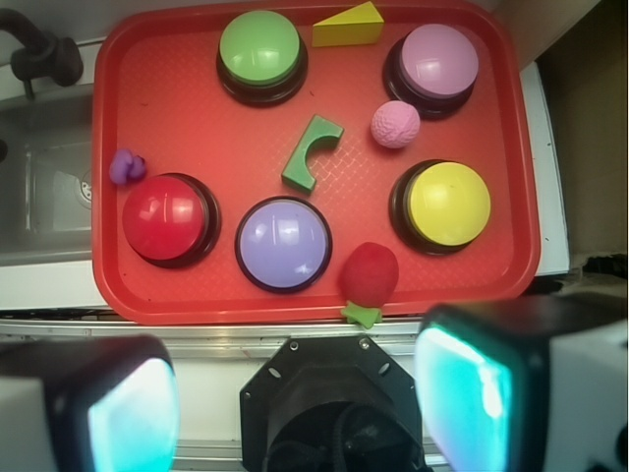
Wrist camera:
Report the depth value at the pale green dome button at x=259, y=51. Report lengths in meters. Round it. 0.28 meters
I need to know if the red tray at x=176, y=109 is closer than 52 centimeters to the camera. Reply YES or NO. YES
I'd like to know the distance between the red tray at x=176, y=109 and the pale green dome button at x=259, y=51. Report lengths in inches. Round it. 4 inches
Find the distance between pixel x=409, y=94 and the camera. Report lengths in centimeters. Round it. 29 centimeters
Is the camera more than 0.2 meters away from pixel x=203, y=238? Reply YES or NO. YES
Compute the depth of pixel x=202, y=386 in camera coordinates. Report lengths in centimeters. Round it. 29 centimeters
